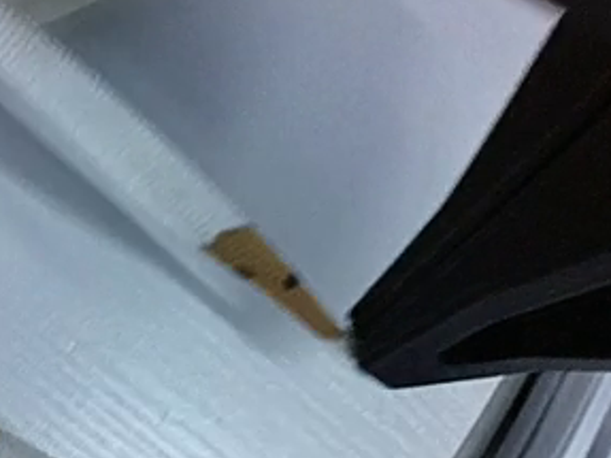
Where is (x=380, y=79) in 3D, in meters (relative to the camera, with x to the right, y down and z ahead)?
(0.022, -0.043, 0.208)

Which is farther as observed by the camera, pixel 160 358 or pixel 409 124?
pixel 409 124

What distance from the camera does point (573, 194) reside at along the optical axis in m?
0.11

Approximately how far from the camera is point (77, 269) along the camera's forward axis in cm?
16.0

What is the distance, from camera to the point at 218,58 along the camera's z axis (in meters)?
0.19

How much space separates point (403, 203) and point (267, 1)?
0.07 metres

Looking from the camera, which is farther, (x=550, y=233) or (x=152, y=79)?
(x=152, y=79)

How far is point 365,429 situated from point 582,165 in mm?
105

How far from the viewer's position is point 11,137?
15.8 centimetres

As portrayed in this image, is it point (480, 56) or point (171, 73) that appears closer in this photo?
point (171, 73)

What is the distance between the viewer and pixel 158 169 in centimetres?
16.8

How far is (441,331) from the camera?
129 mm

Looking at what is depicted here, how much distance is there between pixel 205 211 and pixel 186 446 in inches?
2.20

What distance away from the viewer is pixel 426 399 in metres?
0.20

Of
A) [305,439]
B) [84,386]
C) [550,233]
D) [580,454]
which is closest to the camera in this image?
[550,233]

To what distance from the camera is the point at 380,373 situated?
0.473ft

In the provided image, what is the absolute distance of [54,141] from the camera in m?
0.16

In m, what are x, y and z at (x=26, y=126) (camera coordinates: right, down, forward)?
(-0.065, -0.024, 0.159)

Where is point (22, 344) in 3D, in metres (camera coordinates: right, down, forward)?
(-0.063, 0.026, 0.152)

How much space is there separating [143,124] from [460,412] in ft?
0.39

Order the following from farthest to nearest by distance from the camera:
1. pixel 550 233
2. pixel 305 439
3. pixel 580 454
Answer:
pixel 580 454 > pixel 305 439 > pixel 550 233

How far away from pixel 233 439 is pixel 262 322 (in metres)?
0.03

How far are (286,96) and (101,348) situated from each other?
0.08m
